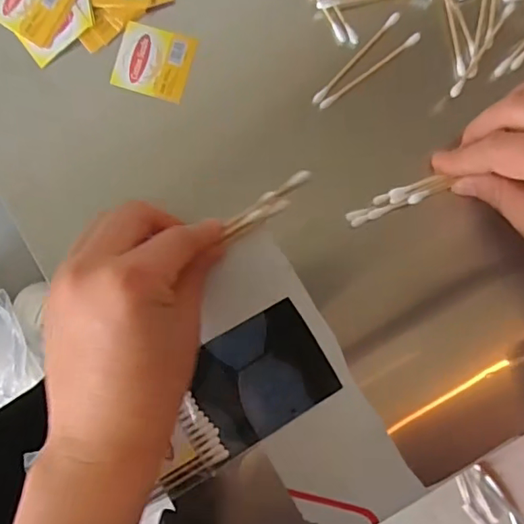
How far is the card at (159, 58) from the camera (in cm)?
30.7
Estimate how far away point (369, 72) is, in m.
0.301
